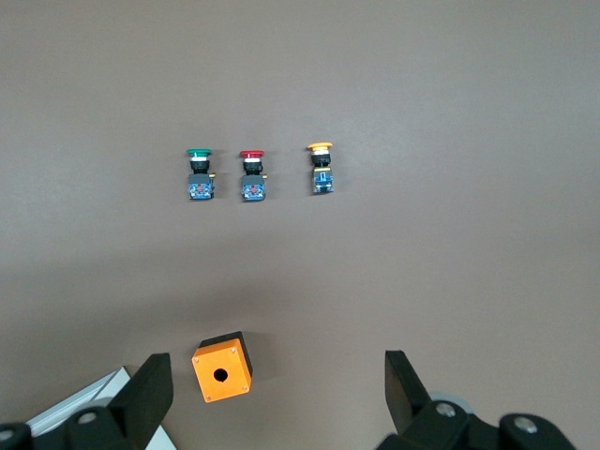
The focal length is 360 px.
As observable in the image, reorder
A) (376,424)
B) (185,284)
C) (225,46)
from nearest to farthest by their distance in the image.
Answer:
1. (225,46)
2. (185,284)
3. (376,424)

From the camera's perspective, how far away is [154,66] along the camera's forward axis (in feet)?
1.842

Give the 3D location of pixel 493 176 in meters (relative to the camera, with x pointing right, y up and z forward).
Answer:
(0.319, 0.083, 0.601)

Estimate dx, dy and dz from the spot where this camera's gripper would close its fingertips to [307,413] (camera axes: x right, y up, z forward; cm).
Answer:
(2.0, -27.4, 47.9)

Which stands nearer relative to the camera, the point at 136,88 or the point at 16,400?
the point at 136,88

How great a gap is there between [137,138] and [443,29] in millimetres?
516

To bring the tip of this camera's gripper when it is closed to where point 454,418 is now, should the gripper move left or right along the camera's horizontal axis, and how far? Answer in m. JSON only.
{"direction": "right", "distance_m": 0.053}

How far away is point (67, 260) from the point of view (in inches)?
23.39

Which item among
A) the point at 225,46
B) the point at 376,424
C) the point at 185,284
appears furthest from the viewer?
the point at 376,424

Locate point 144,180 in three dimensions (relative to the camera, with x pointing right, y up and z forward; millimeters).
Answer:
(-254, 74, 583)

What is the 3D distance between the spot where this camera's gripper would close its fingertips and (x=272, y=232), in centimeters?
44.2

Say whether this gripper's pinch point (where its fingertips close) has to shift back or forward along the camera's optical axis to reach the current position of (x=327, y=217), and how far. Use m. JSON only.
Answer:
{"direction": "forward", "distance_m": 0.438}

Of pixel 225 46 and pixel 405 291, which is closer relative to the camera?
pixel 225 46

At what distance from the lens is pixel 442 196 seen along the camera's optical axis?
1.978 feet

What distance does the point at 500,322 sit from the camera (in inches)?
24.92

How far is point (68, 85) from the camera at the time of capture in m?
0.561

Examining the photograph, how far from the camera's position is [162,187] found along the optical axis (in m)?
0.585

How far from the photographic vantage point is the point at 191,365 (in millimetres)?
623

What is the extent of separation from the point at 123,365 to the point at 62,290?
0.163 m

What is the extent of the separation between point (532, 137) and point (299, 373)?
0.561m

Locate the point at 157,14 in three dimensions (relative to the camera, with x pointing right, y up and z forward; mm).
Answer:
(-223, 326, 552)

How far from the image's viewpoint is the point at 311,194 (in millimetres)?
596

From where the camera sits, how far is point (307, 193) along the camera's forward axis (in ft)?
1.954

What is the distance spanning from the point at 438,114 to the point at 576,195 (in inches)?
10.90

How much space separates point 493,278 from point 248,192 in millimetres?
441

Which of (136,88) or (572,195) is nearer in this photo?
(136,88)

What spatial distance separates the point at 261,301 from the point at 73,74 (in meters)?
0.466
